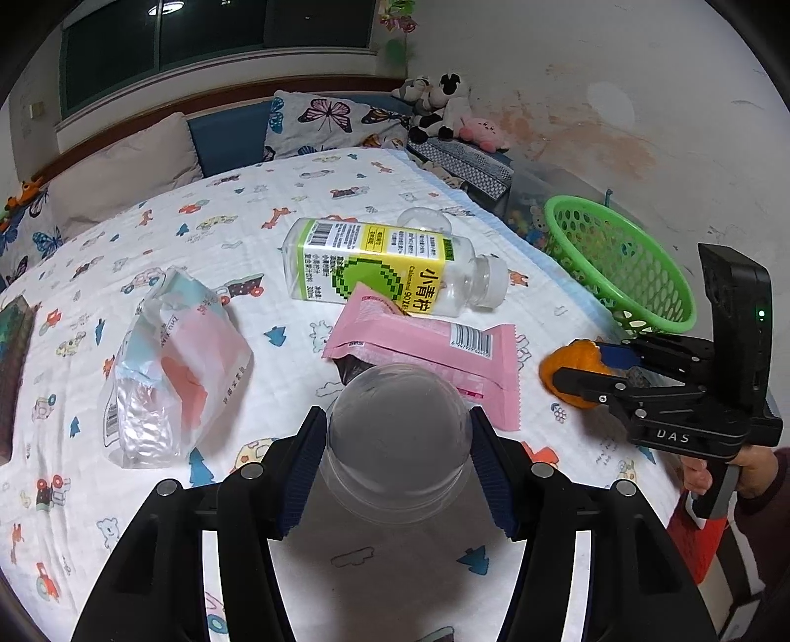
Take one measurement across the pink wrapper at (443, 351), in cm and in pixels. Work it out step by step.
True size ≈ 12.1 cm
Opposite edges: (343, 310), (518, 382)
Size in pixels = √((518 - 343)² + (382 - 310)²) = 189 px
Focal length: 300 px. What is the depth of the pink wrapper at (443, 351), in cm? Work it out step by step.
Distance from the camera = focal length · true size / size in pixels = 300 · 12.1 / 189 = 19.2 cm
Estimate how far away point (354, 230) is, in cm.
20.2
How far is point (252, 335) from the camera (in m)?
0.200
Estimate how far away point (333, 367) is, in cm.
19.3
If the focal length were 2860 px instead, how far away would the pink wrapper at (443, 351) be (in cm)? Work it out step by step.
Distance from the camera = focal length · true size / size in pixels = 2860 · 12.1 / 189 = 183.1 cm
